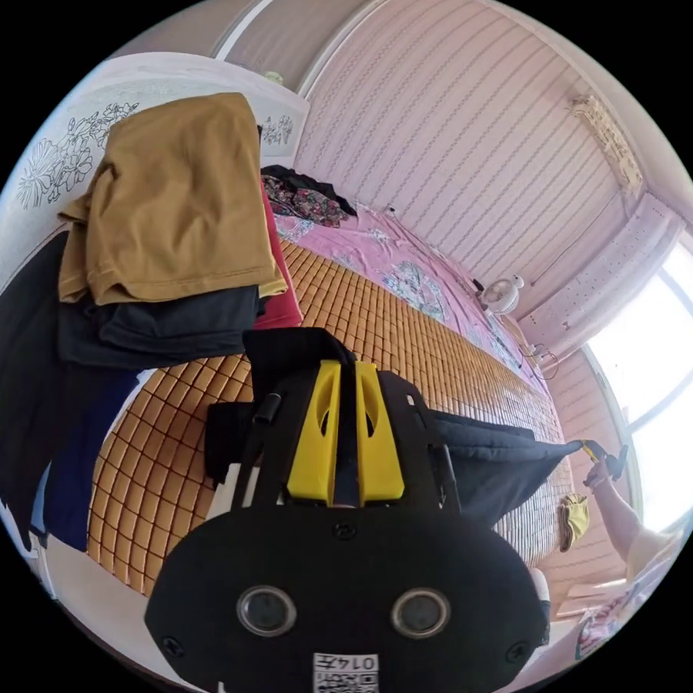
Range to the point at (222, 336)? Give it in cm. Number only. 21.7
Which one is closer to the lens, the point at (250, 302) or the point at (416, 323), in this image? point at (250, 302)
How far apart are the point at (225, 269) and the point at (457, 190) in real space, point to point? Give it in cm. Number only. 177.4
Could you estimate how far the point at (172, 258) is from the camera? Give it in cm. Number only. 15.4
Which is farther from the spot the photo was taken from, the point at (457, 190) or the point at (225, 269)? point at (457, 190)
i need the depth for the point at (479, 310)
Give it in cm. Number only. 109.7
